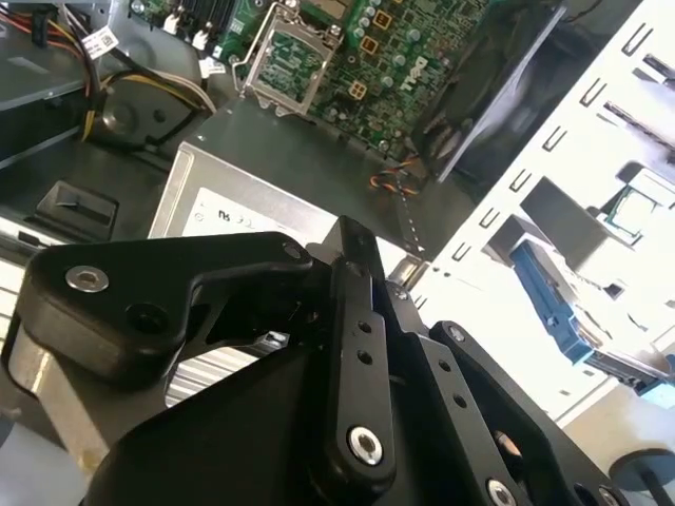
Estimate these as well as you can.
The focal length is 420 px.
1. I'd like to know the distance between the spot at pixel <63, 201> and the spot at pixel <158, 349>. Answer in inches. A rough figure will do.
About 8 in
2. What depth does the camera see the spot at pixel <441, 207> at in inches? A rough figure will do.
About 10 in
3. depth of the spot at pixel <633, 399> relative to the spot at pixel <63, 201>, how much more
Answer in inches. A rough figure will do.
About 61 in
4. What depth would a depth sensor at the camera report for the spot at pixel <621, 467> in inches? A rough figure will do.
About 79 in
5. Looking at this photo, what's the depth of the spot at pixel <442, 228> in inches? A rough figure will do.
About 9 in
